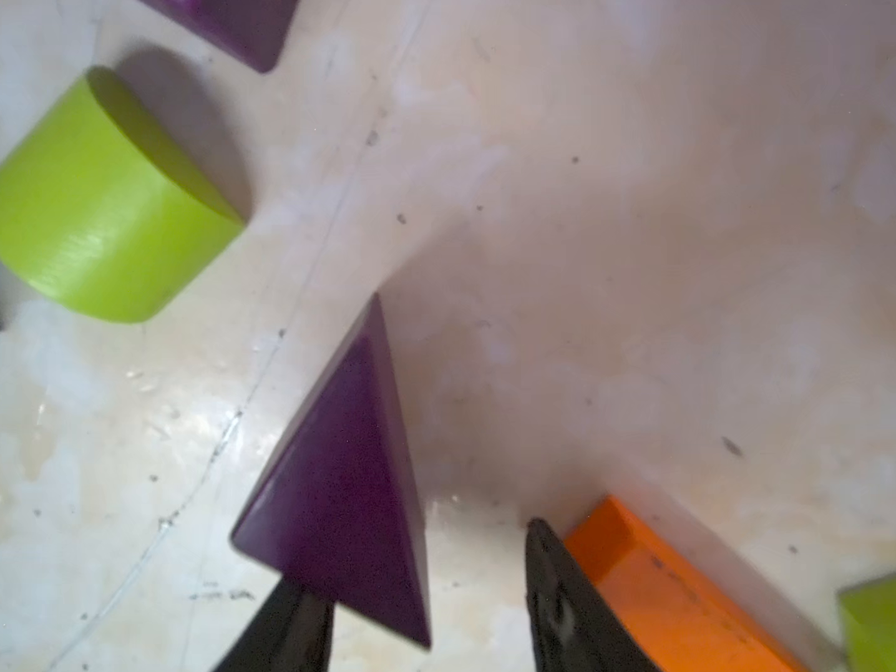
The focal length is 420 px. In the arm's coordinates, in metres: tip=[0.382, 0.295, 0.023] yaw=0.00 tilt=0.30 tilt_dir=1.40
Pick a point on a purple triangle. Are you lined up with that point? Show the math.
Purple triangle: at (331, 523)
Going straight down, the gripper lands at: (423, 530)
Offset right in the image ~ -0.016 m
Offset up in the image ~ 0.024 m
Image right, in the arm's axes = (cos(yaw), sin(yaw)) = (cos(0.00), sin(0.00)) = (1.000, 0.000)
Image up, in the arm's axes = (-sin(yaw), cos(yaw)) = (0.000, 1.000)
Move = offset right * image right + offset up * image up = -0.016 * (1.000, 0.000) + 0.024 * (0.000, 1.000) = (-0.016, 0.024) m
Target = tip + move = (0.382, 0.295) + (-0.016, 0.024) = (0.366, 0.319) m
Length of the move = sqrt((-0.016)**2 + 0.024**2) = 0.029 m
Lined up (within 0.02 m)? 0.029 >= 0.02, so no
